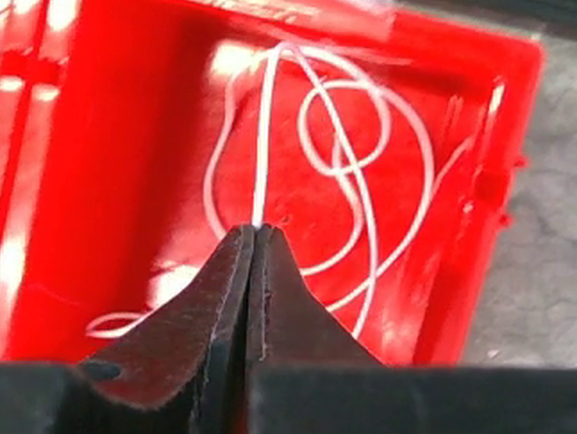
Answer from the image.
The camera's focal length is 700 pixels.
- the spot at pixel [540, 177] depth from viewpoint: 237 mm
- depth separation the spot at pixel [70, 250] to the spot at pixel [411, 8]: 32 mm
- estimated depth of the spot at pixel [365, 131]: 238 mm
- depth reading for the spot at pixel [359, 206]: 242 mm
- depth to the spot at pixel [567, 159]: 234 mm
